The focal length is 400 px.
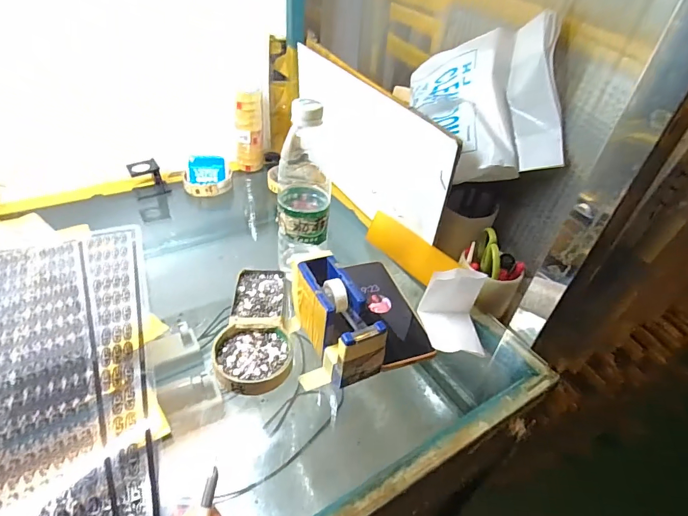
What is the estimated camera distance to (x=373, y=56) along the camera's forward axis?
0.817 m

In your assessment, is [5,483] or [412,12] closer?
[5,483]

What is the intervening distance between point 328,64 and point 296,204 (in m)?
0.297

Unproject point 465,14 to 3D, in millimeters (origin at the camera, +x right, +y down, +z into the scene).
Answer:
(176, -352, 573)

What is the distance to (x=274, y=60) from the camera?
0.742 metres

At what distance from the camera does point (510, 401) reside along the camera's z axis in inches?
16.50

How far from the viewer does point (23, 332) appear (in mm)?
419

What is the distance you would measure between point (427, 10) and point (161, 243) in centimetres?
61.1

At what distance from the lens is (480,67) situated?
49.3 cm

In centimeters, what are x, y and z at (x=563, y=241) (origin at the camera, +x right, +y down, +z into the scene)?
(22.2, -1.7, 40.1)

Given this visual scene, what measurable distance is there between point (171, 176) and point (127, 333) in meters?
0.396

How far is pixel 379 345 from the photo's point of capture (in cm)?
38.0

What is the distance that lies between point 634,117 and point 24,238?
70.7cm

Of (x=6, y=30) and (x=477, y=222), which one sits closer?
(x=477, y=222)

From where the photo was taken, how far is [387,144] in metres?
0.573

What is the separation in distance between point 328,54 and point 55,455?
2.087ft

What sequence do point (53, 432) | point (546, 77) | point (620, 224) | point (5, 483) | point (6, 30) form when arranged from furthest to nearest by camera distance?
point (6, 30), point (546, 77), point (620, 224), point (53, 432), point (5, 483)

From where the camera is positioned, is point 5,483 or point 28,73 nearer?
point 5,483

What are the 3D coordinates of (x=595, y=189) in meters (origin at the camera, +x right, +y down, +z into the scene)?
(0.229, -0.062, 0.361)

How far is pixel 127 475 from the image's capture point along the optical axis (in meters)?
0.321

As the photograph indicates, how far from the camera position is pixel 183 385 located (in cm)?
50.7

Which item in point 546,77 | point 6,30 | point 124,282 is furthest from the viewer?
point 6,30

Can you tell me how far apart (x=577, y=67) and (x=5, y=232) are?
2.427 ft
